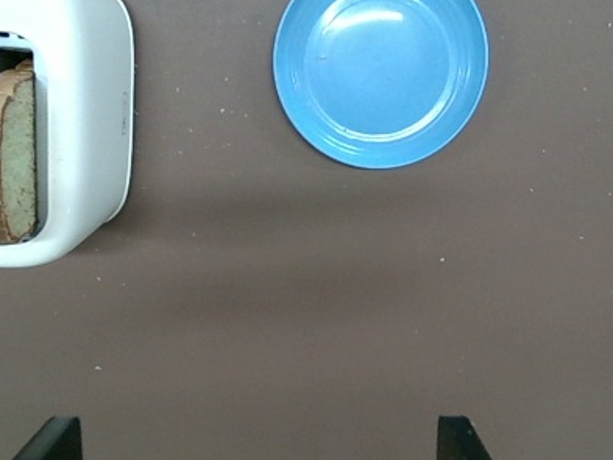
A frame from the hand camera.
Which is nearest the camera out of the surface at (x=178, y=53) and the surface at (x=55, y=424)? surface at (x=55, y=424)
Report the depth value at the surface at (x=134, y=212). Report lengths in mm. Just the number. 600
Along the viewing direction, how far away is the surface at (x=195, y=362)? Report lengths in mm. Just the number. 648
Can you tell how far the surface at (x=495, y=334) is from the camera? Report lengths in mm. Just the number. 656
How much distance separates the camera from the surface at (x=590, y=231)? Report lengths in mm. Just the number. 629
Please tell me the depth of the surface at (x=493, y=236) as seen from the camera. Report lengths in mm. Just the number. 626
